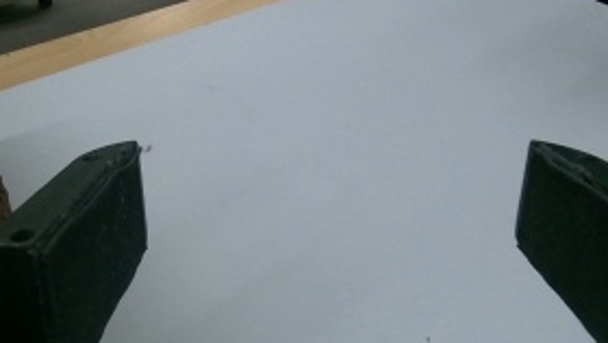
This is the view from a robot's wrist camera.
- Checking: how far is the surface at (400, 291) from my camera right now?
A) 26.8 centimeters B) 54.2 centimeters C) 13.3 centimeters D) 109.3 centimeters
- A) 26.8 centimeters
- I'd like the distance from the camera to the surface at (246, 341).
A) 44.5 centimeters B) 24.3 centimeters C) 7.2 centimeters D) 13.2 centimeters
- B) 24.3 centimeters
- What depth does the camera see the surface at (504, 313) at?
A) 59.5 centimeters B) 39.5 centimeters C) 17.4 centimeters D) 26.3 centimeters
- D) 26.3 centimeters
